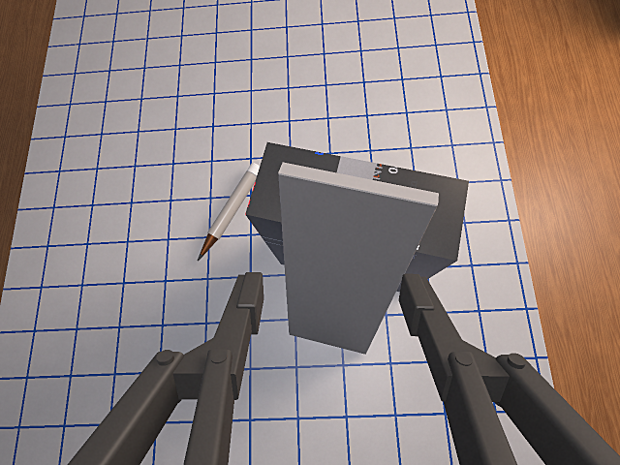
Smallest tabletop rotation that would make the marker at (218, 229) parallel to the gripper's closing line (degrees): 62°
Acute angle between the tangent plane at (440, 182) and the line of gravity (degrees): 90°
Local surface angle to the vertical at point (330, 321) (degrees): 20°
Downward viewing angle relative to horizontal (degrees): 74°
